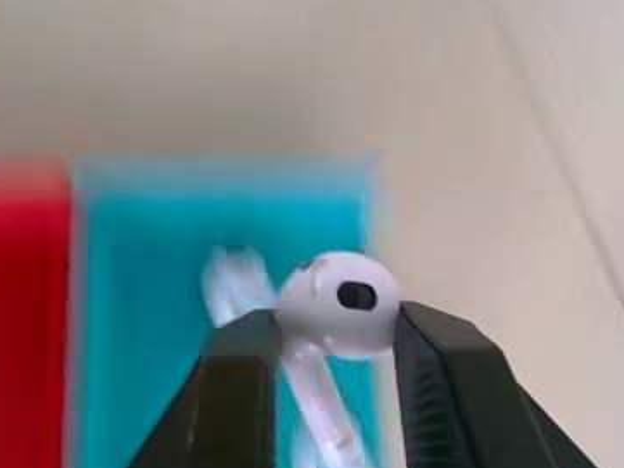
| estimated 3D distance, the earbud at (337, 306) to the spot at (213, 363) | 0.03 m |
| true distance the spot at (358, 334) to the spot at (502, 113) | 0.18 m |
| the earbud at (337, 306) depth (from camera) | 0.10 m |
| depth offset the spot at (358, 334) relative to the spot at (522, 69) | -0.16 m |
